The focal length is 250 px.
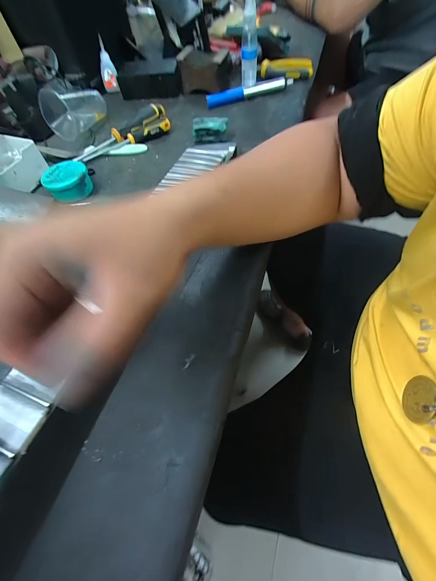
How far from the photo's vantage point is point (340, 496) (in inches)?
16.32

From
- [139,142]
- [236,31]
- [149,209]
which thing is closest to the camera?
[149,209]

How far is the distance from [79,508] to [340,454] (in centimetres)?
44.0

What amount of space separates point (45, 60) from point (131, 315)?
649mm

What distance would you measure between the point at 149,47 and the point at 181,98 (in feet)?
0.94

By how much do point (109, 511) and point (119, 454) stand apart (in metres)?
0.04

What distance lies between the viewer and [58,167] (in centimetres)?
37.1

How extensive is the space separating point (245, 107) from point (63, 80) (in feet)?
1.20

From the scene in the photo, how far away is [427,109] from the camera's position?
0.20 metres

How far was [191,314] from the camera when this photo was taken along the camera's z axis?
0.883 feet

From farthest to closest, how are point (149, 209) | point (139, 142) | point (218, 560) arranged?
point (218, 560)
point (139, 142)
point (149, 209)

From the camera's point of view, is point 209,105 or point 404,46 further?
point 404,46

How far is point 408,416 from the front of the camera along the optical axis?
0.814 feet

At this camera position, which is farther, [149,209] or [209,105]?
[209,105]

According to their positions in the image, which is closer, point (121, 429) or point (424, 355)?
point (121, 429)

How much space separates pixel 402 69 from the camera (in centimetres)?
85.0

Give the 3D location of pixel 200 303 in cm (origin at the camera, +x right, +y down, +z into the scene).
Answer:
(-1.9, 1.4, 27.7)

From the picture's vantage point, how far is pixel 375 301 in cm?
34.3

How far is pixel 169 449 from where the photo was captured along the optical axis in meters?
0.20

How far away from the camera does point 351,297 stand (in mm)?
498

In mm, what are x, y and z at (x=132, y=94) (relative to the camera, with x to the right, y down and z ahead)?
(-182, -416, 537)

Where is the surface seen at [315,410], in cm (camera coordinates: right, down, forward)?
(19.7, 24.3, 51.2)

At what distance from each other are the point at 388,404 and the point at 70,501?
0.31m
